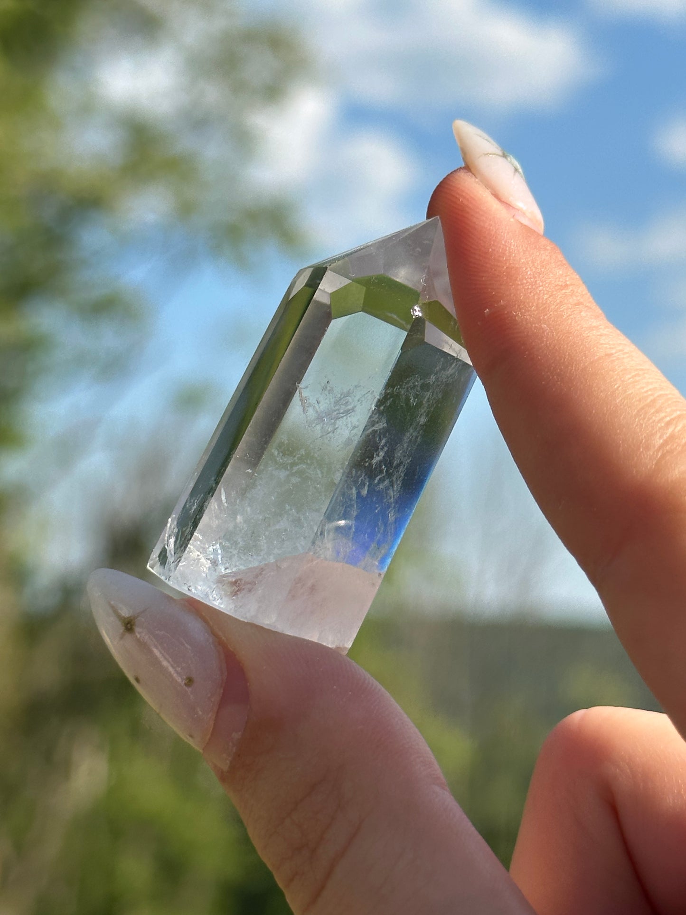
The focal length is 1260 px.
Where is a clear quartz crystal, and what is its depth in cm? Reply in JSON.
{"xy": [324, 444], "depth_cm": 13.9}
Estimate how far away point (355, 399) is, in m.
0.139
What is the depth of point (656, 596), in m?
0.123
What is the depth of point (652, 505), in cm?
12.6
